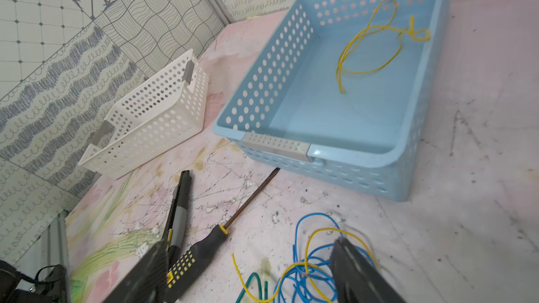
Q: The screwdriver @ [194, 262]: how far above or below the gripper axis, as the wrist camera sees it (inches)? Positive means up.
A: -6.4
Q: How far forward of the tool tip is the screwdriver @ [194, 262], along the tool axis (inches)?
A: 4.1
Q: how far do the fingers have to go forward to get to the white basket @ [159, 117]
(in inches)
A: 12.8
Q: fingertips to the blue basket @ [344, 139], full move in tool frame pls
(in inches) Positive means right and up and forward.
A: 4.4, -2.1, 6.9
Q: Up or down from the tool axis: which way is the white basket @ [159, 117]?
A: down
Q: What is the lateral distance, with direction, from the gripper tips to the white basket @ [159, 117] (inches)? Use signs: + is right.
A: -6.6
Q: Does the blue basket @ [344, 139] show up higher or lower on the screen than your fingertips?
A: higher
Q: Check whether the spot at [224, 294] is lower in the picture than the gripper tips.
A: yes
